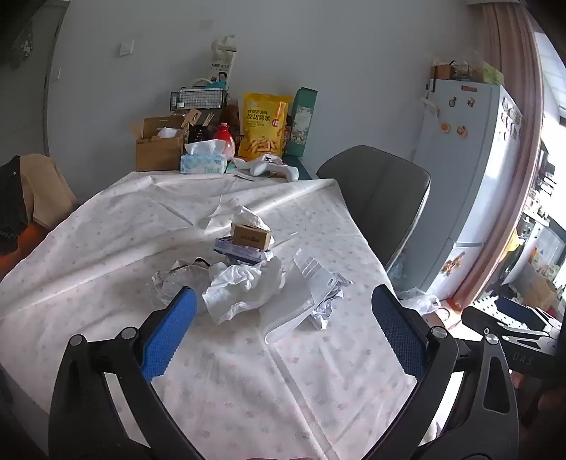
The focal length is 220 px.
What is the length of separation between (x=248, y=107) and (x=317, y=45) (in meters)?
0.54

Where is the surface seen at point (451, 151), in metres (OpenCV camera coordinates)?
(0.892, -0.394, 0.843)

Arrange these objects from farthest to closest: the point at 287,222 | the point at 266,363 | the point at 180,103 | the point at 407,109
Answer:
1. the point at 407,109
2. the point at 180,103
3. the point at 287,222
4. the point at 266,363

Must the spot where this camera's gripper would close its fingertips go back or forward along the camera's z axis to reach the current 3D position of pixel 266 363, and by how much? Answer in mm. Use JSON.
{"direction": "forward", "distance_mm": 63}

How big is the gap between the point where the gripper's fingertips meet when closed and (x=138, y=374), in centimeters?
9.8

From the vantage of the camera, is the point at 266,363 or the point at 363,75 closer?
the point at 266,363

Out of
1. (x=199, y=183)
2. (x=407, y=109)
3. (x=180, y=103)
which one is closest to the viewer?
(x=199, y=183)

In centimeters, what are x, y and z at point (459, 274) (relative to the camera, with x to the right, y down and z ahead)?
(112.3, 30.1, 102.2)

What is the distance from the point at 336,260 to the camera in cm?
36.9

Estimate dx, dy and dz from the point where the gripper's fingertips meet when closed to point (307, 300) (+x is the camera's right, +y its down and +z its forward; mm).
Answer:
(24, 37, 72)

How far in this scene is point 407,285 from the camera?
45.90 inches

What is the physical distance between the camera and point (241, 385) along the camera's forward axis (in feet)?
0.55

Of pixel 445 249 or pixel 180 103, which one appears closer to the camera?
pixel 180 103

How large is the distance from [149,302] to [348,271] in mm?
306

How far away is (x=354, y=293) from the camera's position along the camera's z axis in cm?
30.4

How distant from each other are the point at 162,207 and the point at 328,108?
3.158ft

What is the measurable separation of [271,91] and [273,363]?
1111mm

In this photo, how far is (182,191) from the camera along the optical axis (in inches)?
19.80

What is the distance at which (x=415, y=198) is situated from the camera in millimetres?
575

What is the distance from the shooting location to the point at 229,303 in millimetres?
219

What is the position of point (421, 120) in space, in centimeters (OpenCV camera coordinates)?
(86.1, -66.1, 103.0)

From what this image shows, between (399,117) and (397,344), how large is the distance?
4.403 ft

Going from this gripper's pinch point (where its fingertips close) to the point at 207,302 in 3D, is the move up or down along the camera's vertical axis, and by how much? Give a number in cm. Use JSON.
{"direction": "down", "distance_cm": 4.3}

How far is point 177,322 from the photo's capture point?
0.08 meters

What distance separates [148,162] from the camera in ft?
1.96

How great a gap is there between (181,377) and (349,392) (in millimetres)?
172

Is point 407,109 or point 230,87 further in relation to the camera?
point 407,109
